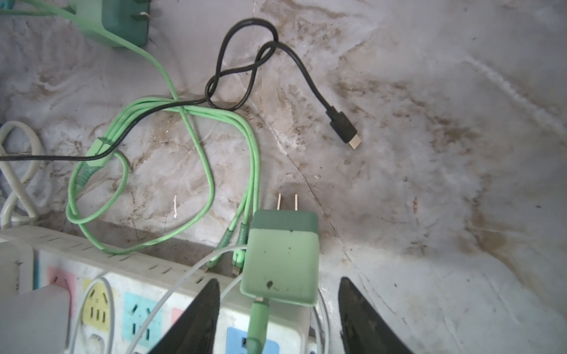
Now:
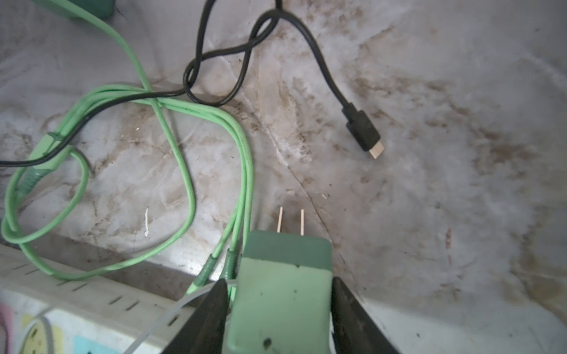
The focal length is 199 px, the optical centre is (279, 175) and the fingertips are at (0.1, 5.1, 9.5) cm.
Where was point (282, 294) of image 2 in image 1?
[280, 250]
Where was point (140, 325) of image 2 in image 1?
[173, 282]
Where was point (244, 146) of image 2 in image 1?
[252, 141]
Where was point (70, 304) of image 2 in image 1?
[119, 269]
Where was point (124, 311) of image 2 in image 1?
[161, 274]
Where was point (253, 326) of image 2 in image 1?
[259, 273]
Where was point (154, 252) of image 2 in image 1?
[181, 229]
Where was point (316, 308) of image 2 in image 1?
[306, 259]
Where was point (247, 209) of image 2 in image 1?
[255, 191]
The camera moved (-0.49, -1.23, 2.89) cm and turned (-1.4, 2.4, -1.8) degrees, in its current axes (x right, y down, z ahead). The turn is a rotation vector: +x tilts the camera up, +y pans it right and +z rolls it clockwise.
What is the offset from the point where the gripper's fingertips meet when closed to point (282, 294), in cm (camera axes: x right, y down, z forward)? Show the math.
Match in image 1: (280, 250)
Lens distortion: small
Without the rotation = (280, 250) rotated by (1.4, -2.4, 1.8) degrees = (269, 244)
Shift in y = 244 − 294 = -50 px
Pixels from centre = 244 − 175 = 69 px
Depth = (focal length × move down − pixels from centre × move ahead) ÷ shift = (199 × (-1.23) − 69 × 2.89) ÷ (-50) = (-244.77 − 199.41) ÷ (-50) = -444.18 ÷ (-50) = 8.9 cm
Right of the camera ≈ 0.2 cm
Down from the camera ≈ 4.9 cm
Offset = (right, down, depth) − fingertips = (0.2, 4.9, 8.9) − (0.1, 5.1, 9.5) = (0.1, -0.2, -0.6) cm
Between the fingers? yes
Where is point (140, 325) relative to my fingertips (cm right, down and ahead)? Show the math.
Match in image 1: (173, 282)
Lens distortion: small
Without the rotation = (173, 282) rotated by (1.4, -2.4, 1.8) degrees = (160, 275)
Shift in y = 275 − 325 = -50 px
Pixels from centre = 275 − 175 = 100 px
Depth = (focal length × move down − pixels from centre × move ahead) ÷ shift = (199 × (-1.23) − 100 × 2.89) ÷ (-50) = (-244.77 − 289) ÷ (-50) = -533.77 ÷ (-50) = 10.7 cm
Right of the camera ≈ -7.5 cm
Down from the camera ≈ 7.6 cm
Offset = (right, down, depth) − fingertips = (-7.5, 7.6, 10.7) − (0.1, 5.1, 9.5) = (-7.6, 2.5, 1.2) cm
Between the fingers? no
